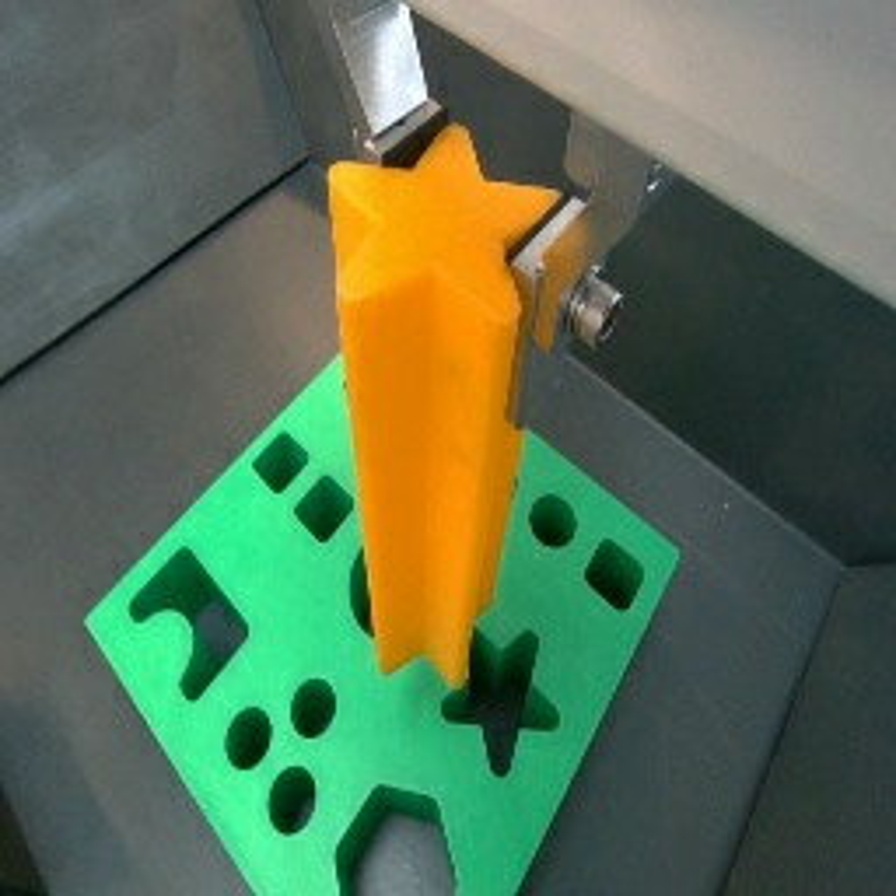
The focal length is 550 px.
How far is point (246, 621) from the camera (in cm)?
28.5
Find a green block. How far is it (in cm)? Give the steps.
Pixel: (243, 719)
Edges: (198, 500), (561, 797)
Span in the image = sqrt((561 - 198)^2 + (797 - 500)^2) = 469 px
Physical span ≈ 22.9 cm
Distance from the camera = focal length * physical span / span in the image = 550 * 22.9 / 469 = 26.9 cm
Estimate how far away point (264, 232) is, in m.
0.514
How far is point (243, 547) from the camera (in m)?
0.305
